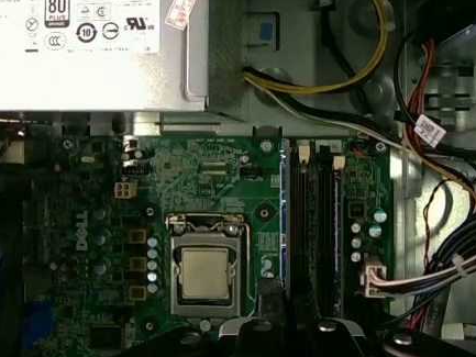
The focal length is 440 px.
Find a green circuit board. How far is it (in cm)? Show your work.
Position in the image: (155, 231)
Endpoints: (42, 259), (279, 257)
Span in the image = sqrt((279 - 42)**2 + (259 - 257)**2) = 237 px
Actual span ~ 15.7 cm
Depth = focal length * actual span / span in the image = 440 * 15.7 / 237 = 29.1 cm
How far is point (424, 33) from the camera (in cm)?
25.7
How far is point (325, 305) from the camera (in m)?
0.266
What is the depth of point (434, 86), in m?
0.281
